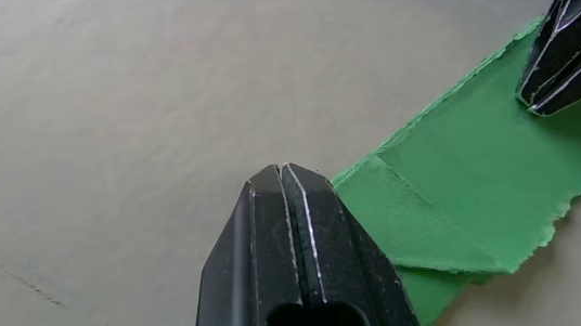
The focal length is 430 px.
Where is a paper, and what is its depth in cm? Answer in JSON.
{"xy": [465, 191], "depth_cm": 10.1}
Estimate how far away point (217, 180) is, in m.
0.11
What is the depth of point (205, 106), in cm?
11.7
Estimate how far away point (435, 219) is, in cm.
9.6
